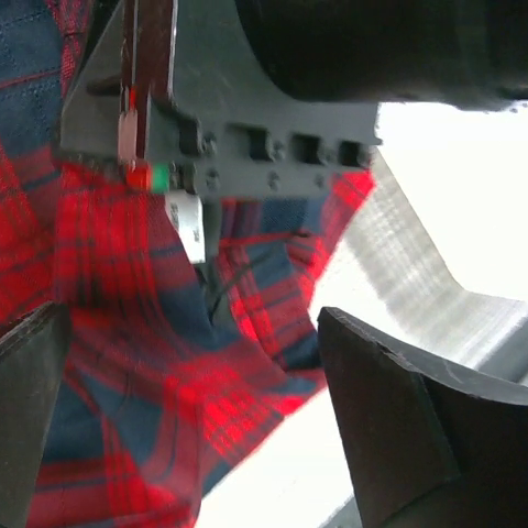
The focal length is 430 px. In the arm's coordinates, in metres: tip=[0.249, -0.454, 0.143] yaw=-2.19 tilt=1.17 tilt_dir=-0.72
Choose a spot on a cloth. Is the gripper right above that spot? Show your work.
Cloth: at (171, 395)
Going straight down, the gripper lands at: (146, 351)
Offset right in the image ≈ 0.004 m
Offset up in the image ≈ -0.026 m
Image right, in the arm's axes = (cos(yaw), sin(yaw)) = (cos(-2.19), sin(-2.19)) = (-0.580, -0.814)
Image up, in the arm's axes = (-sin(yaw), cos(yaw)) = (0.814, -0.580)
Move = offset right × image right + offset up × image up = 0.004 × (-0.580, -0.814) + (-0.026) × (0.814, -0.580) = (-0.023, 0.012) m
Goal = tip + move = (0.249, -0.454) + (-0.023, 0.012) = (0.226, -0.442) m
Distance to move = √((-0.023)² + 0.012²) = 0.026 m
Lined up (within 0.02 m)? 0.026 ≥ 0.02, so no
